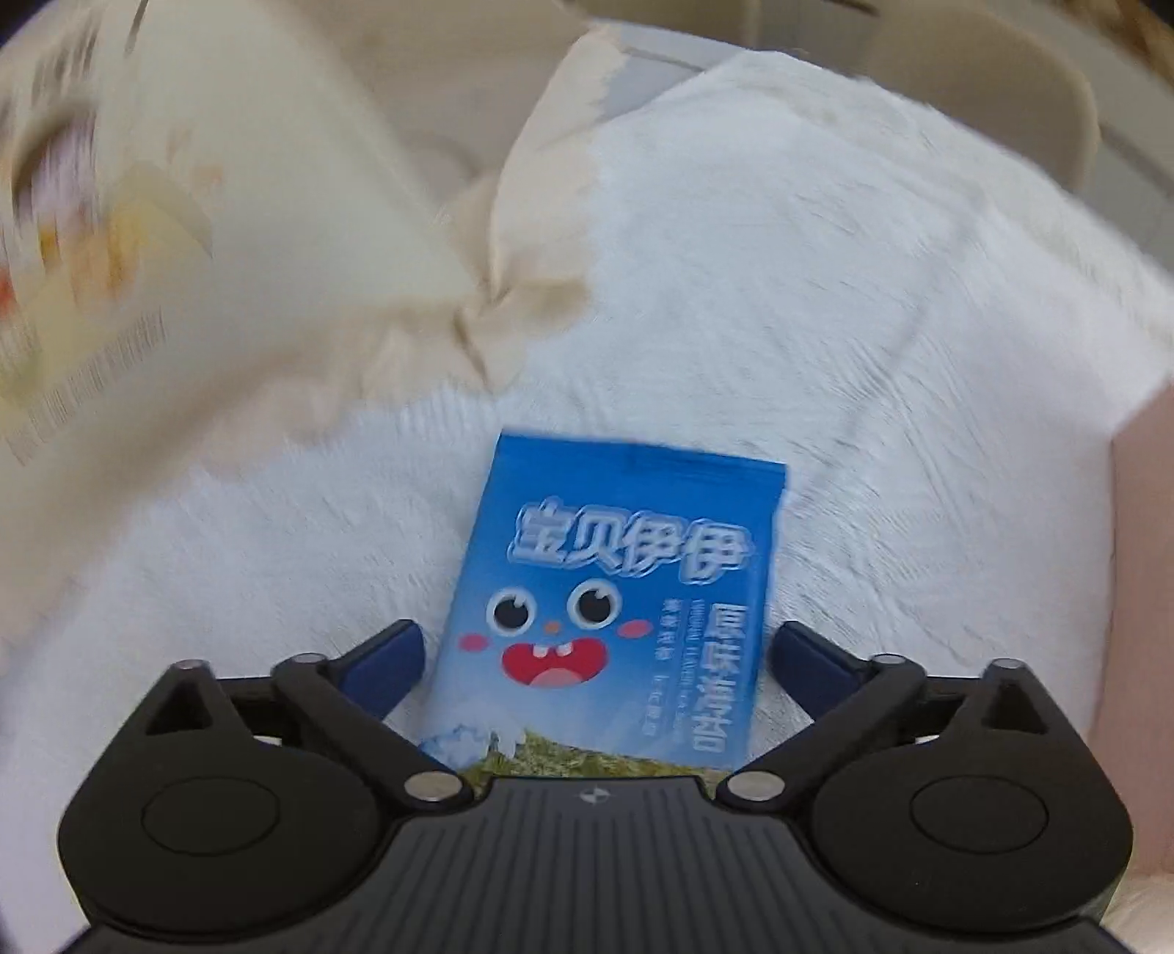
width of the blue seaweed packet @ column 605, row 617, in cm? 8.0cm
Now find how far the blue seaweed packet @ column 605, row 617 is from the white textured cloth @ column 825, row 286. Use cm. 17.1cm
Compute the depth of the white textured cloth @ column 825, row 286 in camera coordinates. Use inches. 8.2in
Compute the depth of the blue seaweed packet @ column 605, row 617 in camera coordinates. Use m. 0.135m
